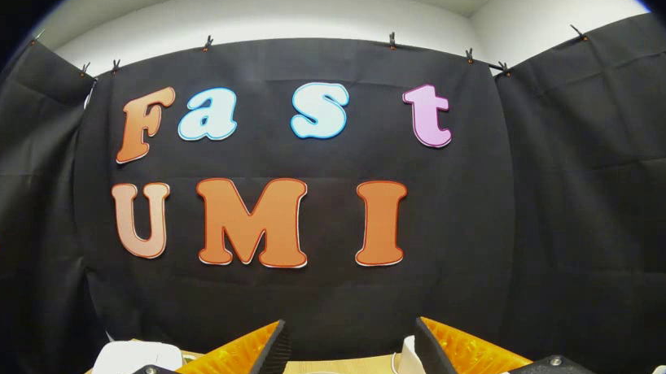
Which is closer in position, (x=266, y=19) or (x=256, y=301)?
(x=256, y=301)

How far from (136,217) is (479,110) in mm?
1404

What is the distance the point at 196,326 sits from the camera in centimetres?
71.9

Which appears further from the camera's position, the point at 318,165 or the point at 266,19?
the point at 266,19

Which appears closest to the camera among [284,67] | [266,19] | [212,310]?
[212,310]

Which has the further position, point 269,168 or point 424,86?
point 424,86

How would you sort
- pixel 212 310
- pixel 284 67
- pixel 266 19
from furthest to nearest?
pixel 266 19 → pixel 284 67 → pixel 212 310

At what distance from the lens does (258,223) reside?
772 millimetres

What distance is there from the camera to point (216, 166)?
0.788 meters

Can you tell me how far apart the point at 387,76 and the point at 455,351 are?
98.1cm

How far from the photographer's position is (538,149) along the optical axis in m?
0.725

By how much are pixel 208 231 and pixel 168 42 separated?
1.021 m

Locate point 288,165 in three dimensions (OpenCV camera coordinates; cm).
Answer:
(-13.9, -7.8, 80.6)

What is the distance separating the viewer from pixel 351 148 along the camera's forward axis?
830mm

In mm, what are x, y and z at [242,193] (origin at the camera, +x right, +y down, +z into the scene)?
(-286, 18, 782)

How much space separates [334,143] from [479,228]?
0.623 meters

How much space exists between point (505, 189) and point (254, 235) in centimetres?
93.1

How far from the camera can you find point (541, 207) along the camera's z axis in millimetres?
690

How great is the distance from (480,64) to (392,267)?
3.576 ft

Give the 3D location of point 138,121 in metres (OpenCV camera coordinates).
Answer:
(-0.765, -0.312, 0.782)

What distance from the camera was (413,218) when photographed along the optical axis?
81.9cm

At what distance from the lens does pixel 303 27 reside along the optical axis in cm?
97.8

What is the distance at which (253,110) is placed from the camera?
824mm
